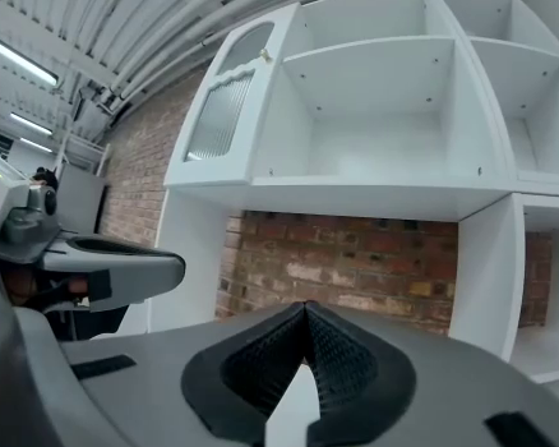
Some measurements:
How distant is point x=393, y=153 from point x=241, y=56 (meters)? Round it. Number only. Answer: 0.52
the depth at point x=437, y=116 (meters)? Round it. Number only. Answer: 0.38
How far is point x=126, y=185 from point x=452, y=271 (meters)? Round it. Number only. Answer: 2.18
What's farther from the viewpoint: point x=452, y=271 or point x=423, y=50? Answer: point x=452, y=271
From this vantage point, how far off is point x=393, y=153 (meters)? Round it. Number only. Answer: 0.44
